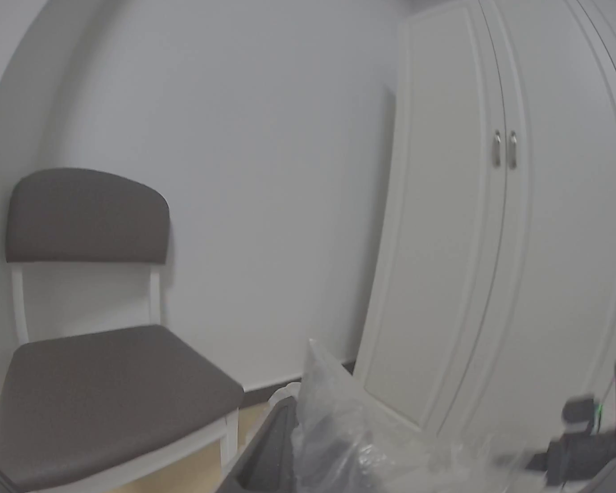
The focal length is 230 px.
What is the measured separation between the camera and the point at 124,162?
1.612 ft

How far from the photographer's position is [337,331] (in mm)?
1060

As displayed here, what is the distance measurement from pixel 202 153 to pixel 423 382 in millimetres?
975

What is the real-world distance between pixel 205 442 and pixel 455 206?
2.738 feet

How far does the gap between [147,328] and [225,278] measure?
0.921 feet

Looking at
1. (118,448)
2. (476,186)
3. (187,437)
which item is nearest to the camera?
(118,448)

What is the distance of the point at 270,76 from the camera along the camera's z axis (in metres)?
0.720

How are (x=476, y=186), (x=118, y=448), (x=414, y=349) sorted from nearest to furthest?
1. (x=118, y=448)
2. (x=476, y=186)
3. (x=414, y=349)

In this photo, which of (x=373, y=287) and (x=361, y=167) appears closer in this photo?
(x=373, y=287)

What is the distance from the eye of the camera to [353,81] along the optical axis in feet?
3.133

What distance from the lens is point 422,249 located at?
699 mm

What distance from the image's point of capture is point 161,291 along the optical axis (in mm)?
577

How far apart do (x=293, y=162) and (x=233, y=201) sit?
0.876 ft

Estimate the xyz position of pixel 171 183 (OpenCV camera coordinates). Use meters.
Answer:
(-0.372, -0.185, 0.575)

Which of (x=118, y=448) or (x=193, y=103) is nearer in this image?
(x=118, y=448)

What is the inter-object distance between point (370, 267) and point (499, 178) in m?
0.723

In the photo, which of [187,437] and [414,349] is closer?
[187,437]

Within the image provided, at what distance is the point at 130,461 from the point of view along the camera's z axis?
167mm

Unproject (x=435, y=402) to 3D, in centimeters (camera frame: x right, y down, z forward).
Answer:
(40.9, 47.2, 56.4)

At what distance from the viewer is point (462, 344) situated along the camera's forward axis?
21.59 inches

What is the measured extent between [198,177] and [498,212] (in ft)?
2.751

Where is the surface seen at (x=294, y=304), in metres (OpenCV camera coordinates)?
(-0.052, 0.223, 0.878)

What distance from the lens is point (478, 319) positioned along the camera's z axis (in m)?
0.528
